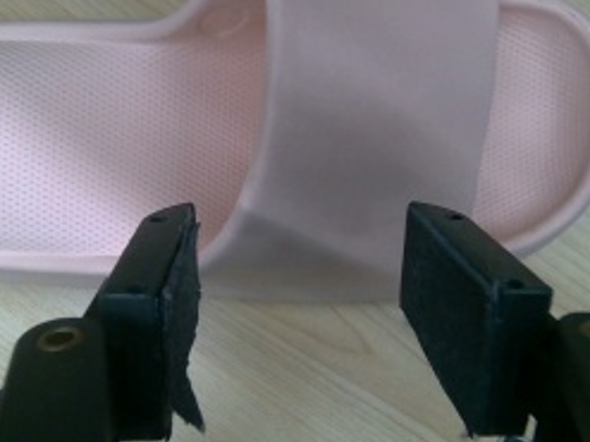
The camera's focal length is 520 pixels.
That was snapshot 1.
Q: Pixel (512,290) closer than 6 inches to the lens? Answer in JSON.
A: {"value": true}
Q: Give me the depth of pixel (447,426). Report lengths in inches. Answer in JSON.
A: {"value_in": 7.9}
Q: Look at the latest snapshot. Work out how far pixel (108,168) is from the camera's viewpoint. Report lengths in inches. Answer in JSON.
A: {"value_in": 6.4}
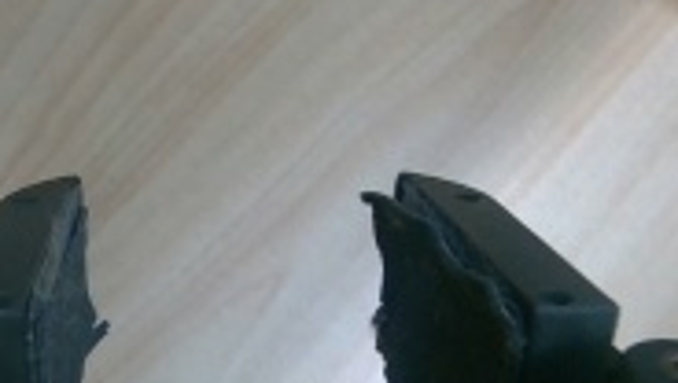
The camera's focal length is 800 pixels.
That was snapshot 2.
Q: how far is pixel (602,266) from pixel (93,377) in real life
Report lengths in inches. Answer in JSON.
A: {"value_in": 6.7}
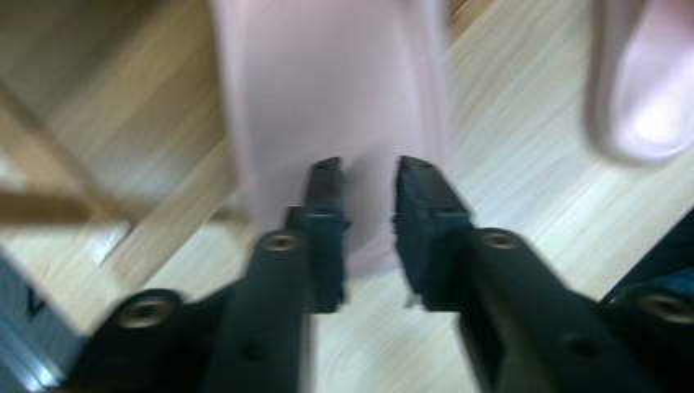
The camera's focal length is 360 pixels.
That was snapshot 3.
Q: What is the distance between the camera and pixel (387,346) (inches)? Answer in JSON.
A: {"value_in": 13.7}
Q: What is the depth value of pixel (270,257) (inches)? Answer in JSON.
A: {"value_in": 2.9}
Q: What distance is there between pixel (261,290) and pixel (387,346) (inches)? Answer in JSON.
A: {"value_in": 12.4}
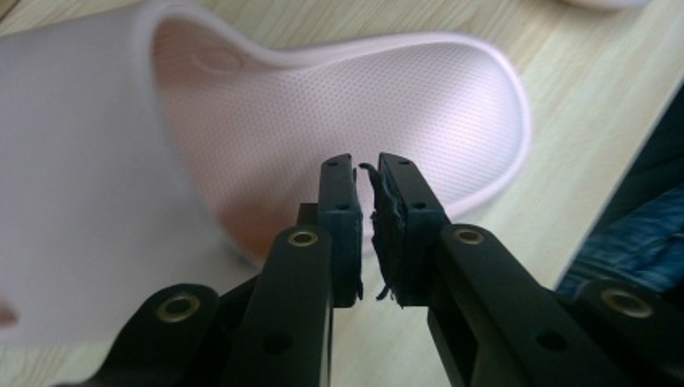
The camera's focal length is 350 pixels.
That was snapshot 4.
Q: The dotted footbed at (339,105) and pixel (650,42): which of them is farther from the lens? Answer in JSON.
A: {"value": "pixel (650,42)"}
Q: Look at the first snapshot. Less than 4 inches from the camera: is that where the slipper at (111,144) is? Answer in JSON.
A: {"value": false}
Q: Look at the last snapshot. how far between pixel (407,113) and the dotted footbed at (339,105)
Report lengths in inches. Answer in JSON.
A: {"value_in": 1.3}
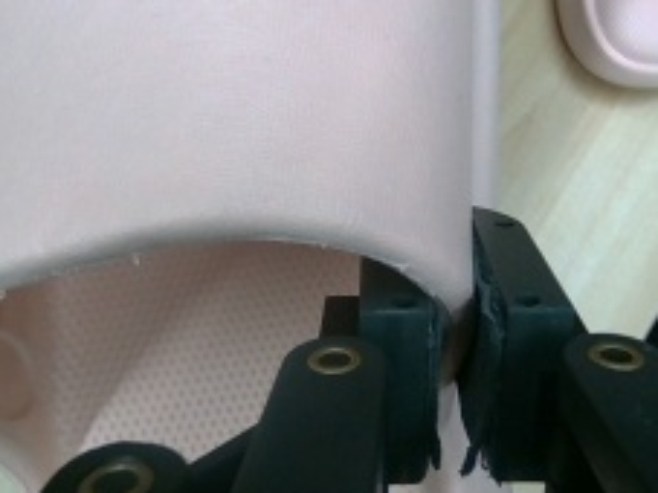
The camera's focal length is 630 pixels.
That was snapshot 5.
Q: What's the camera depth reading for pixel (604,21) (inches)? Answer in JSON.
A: {"value_in": 12.7}
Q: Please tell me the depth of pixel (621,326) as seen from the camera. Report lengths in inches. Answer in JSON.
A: {"value_in": 13.3}
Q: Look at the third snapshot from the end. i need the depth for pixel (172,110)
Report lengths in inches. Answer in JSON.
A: {"value_in": 6.8}
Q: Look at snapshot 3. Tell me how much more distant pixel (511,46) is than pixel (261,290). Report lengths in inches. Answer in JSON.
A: {"value_in": 11.4}
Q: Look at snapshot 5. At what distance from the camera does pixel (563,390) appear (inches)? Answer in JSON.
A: {"value_in": 2.9}
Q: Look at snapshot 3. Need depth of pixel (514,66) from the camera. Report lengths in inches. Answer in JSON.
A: {"value_in": 13.9}
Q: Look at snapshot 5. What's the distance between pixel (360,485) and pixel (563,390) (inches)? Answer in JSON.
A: {"value_in": 1.2}
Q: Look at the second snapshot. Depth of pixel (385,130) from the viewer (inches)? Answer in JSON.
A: {"value_in": 10.5}
